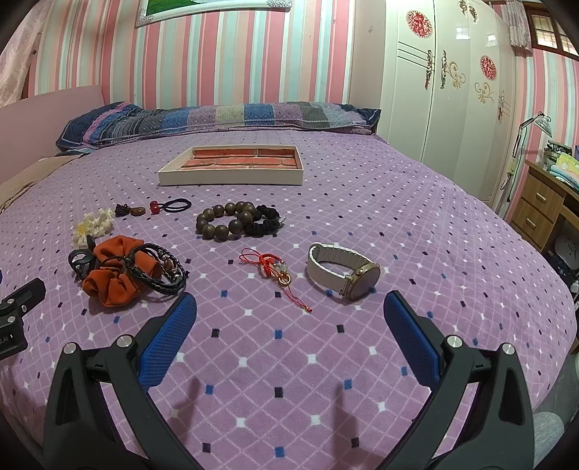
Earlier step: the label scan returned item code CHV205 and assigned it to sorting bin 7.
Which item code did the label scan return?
The label scan returned item code CHV205.
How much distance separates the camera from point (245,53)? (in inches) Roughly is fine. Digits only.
53
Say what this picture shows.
It shows a gripper's view of small accessories and a shallow tray laid out on a patterned bed cover in a bedroom.
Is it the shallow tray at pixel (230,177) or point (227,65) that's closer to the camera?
shallow tray at pixel (230,177)
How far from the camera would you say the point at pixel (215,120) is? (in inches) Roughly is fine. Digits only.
43
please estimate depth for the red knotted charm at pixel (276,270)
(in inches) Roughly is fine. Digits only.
9
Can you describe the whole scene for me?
Several small accessories, including beaded and braided pieces, are spread out on a pale purple bed cover with a diamond pattern, along with a shallow tray. A folded plaid blanket lies along the back of the bed, in front of striped curtains. A tall pale wardrobe and a wooden drawer unit with a lamp stand on the right, and black gripper parts show at the bottom and left edges.
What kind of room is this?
A bedroom
